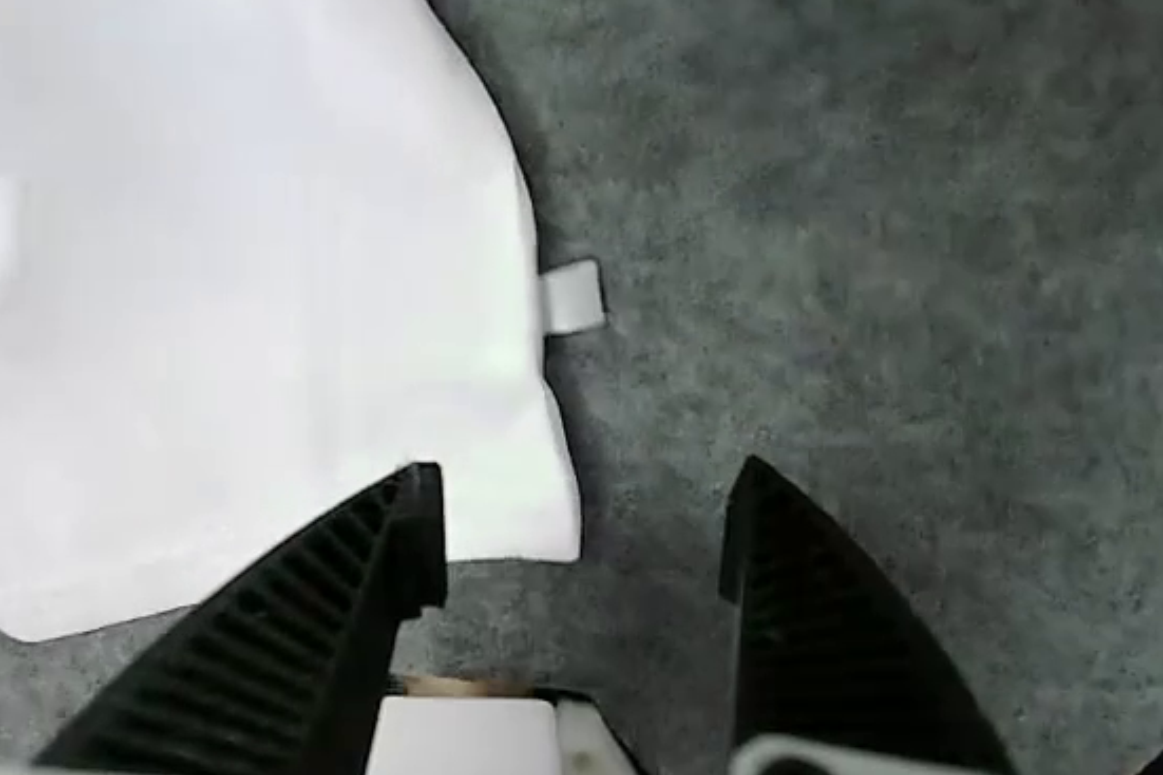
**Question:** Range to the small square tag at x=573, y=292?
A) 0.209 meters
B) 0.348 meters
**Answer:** A

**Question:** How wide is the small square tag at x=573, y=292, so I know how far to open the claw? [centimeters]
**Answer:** 1.4 centimeters

